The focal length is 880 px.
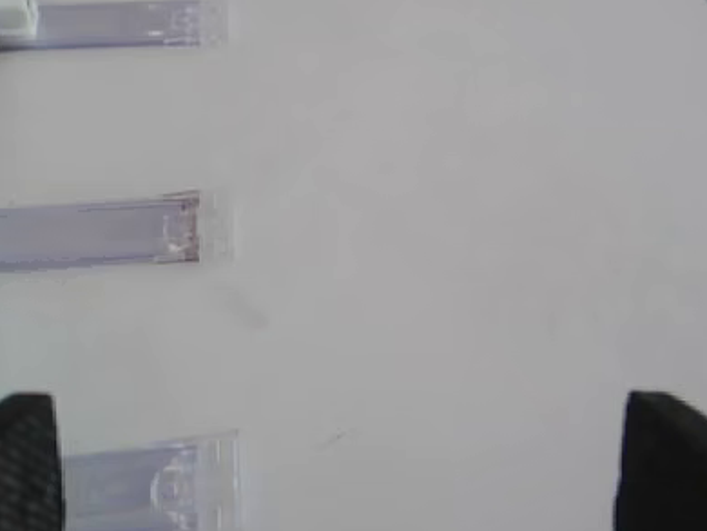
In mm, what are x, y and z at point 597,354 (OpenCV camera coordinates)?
(101, 37, 370)

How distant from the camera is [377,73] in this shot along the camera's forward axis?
47.2 centimetres

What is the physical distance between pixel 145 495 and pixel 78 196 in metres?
0.155

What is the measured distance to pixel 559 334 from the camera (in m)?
0.375

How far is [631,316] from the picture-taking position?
38.2 centimetres

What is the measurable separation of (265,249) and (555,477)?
0.158m

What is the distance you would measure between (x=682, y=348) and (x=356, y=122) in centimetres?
19.0

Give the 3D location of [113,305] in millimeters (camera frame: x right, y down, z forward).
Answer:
(-103, 17, 379)

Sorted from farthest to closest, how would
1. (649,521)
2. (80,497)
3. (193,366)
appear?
(193,366)
(80,497)
(649,521)

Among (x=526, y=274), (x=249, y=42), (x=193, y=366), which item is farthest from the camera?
(x=249, y=42)

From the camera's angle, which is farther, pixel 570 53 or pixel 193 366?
pixel 570 53

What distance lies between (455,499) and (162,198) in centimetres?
19.4

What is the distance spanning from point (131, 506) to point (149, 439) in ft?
0.088

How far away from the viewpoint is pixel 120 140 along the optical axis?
17.24 inches

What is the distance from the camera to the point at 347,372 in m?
0.362

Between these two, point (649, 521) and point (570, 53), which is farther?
point (570, 53)

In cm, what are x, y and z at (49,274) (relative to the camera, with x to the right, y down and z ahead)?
(-13.3, 0.4, 38.8)

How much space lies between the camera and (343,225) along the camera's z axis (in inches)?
16.09

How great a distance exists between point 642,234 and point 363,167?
13.4 cm

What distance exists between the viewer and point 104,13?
495mm

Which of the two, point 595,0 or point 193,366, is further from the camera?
point 595,0

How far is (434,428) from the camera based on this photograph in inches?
13.69

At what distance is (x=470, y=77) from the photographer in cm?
47.2
